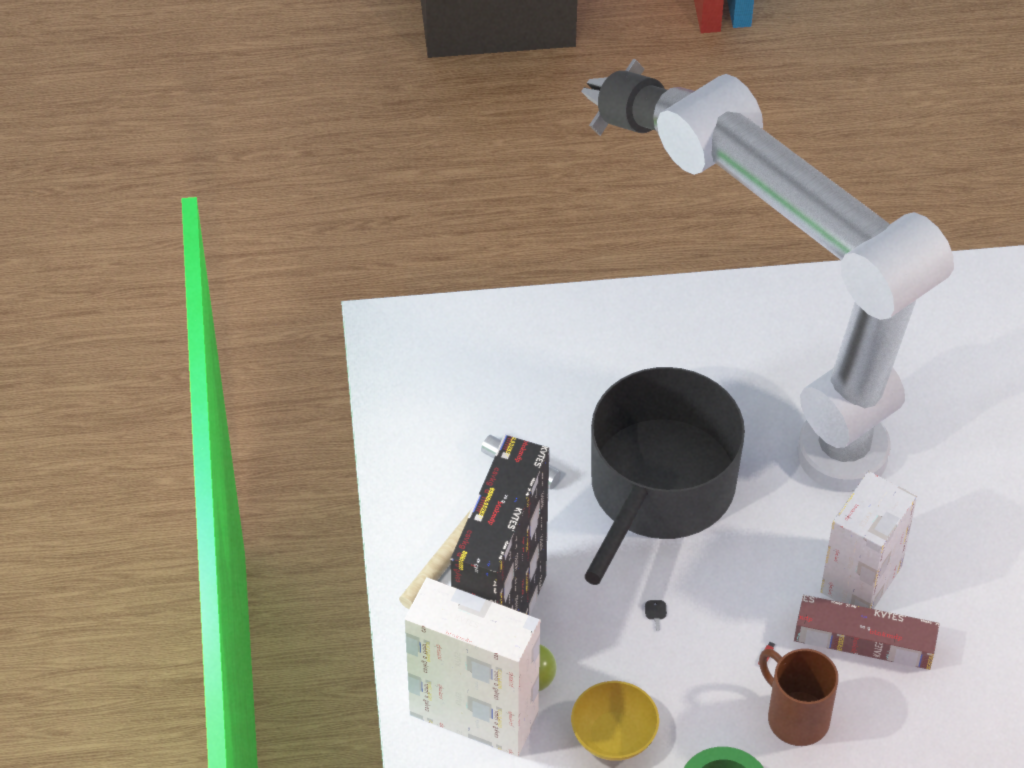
Input: Could you check which is nearer to the camera, the point at (56, 406) or the box seen at (868, 542)?
Output: the box seen at (868, 542)
Input: Please report the distance between the lens and the bowl seen at (615, 720). Measure in meters.
Output: roughly 3.46 metres
Input: Distance of the bowl seen at (615, 720) relative to the point at (218, 544)? Measure in meters.
Output: roughly 0.54 metres
Input: Compute the depth of the point at (1019, 305) in camera coordinates. Measure in meters.
Output: roughly 3.86 metres
Input: Work out how far the box seen at (868, 542) is from the point at (56, 406). Measure in meters.
Output: roughly 1.63 metres
